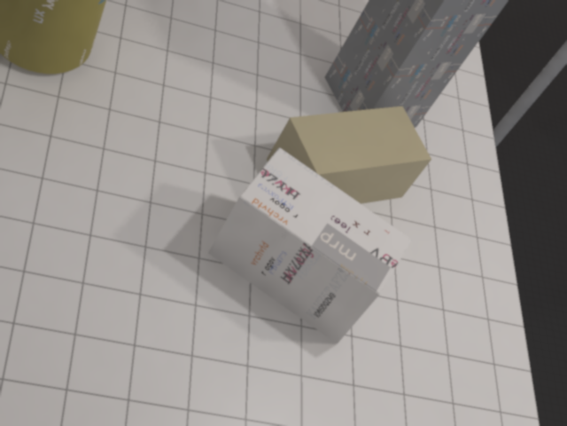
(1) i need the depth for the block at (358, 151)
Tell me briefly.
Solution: Estimated at 813 mm.
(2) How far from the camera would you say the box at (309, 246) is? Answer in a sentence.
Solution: The camera is 710 mm from the box at (309, 246).
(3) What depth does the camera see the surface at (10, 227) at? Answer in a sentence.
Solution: I'd say 721 mm.
